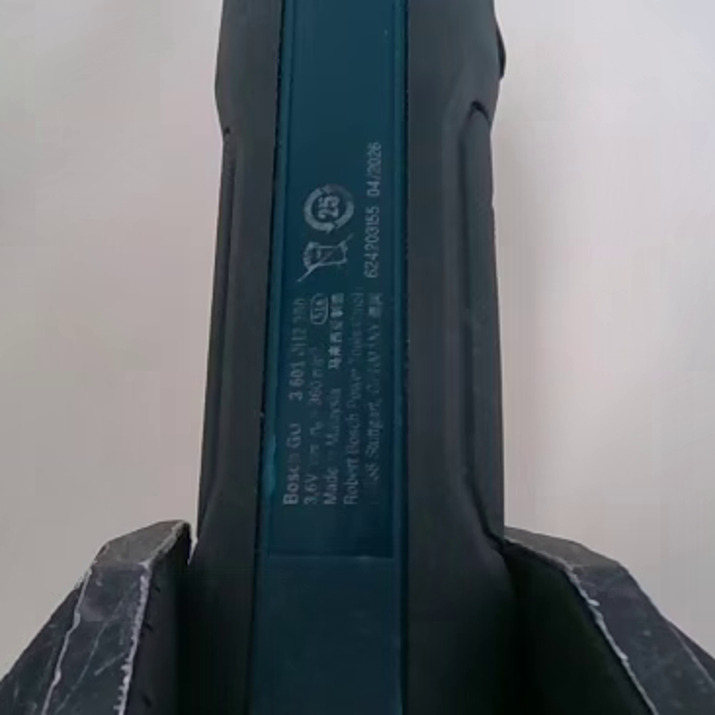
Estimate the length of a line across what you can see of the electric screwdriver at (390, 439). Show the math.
True span ~ 3.1 cm
Edge pixels: (204, 443), (501, 438)
Apparent span = sqrt((501 - 204)**2 + (443 - 438)**2) = 297 px
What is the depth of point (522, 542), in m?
0.082
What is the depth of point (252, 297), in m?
0.083
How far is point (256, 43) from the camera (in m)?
0.091
